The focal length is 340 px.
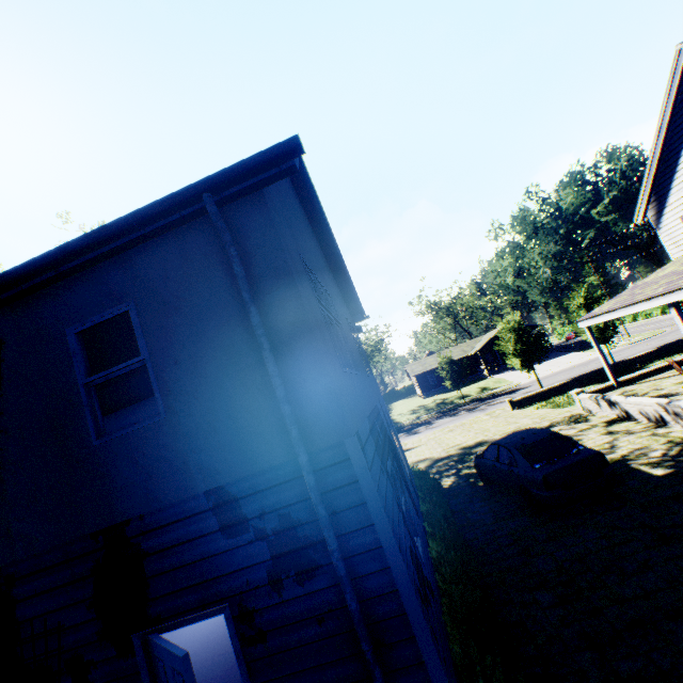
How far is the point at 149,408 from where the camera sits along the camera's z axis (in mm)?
15086

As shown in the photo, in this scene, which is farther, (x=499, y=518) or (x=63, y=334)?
(x=499, y=518)

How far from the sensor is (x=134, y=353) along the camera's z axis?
13.6m

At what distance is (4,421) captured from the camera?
4523 mm

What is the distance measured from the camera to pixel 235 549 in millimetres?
3883

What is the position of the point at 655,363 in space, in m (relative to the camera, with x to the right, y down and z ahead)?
(22.32, 1.55, 24.25)

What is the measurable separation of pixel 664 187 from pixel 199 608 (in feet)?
71.2

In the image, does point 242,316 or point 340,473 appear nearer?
point 340,473

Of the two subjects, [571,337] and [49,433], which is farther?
[571,337]

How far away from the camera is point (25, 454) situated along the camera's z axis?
14.5 ft

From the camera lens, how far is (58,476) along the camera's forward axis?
431cm

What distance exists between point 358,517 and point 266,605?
1418mm

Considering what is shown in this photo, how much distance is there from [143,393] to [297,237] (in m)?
12.5

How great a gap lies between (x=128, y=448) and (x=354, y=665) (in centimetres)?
351

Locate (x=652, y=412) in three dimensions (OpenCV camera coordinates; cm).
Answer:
(1038, 237, 1140)

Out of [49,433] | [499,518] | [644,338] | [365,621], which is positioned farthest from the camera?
[644,338]

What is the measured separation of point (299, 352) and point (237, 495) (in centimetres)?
180

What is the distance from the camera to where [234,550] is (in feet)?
12.7

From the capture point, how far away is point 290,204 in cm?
745

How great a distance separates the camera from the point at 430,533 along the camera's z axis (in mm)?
8211

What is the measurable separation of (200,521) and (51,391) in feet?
8.64

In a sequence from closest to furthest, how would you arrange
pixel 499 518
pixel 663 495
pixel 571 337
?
pixel 663 495 → pixel 499 518 → pixel 571 337

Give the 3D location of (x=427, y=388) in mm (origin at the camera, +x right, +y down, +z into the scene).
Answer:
(14496, 8013, 57625)
